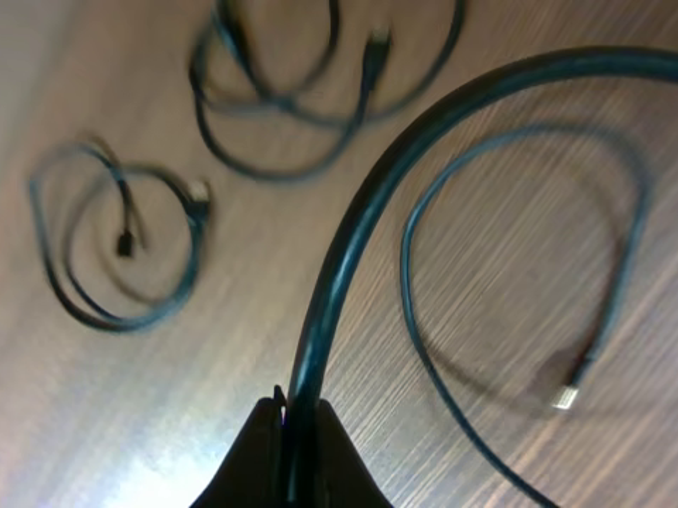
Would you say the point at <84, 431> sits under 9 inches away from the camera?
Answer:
no
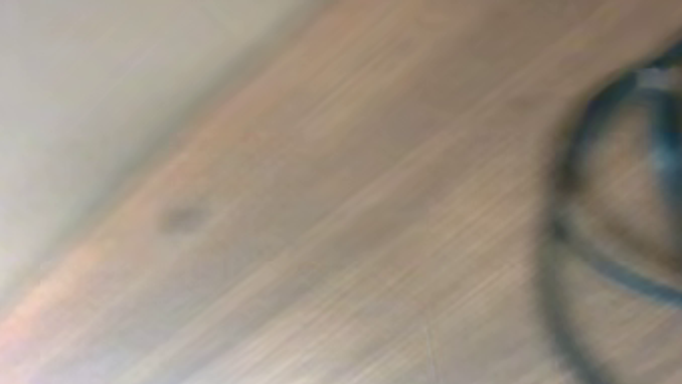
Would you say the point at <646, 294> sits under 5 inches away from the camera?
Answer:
no
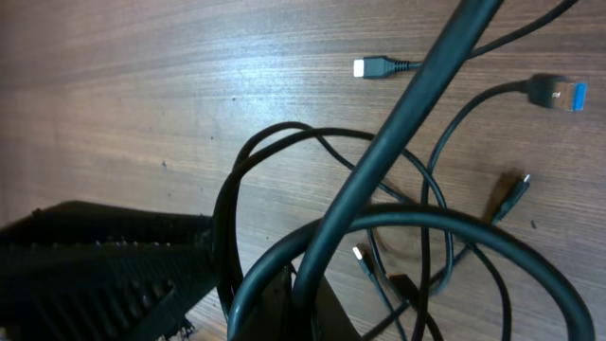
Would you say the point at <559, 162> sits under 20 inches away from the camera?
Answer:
yes
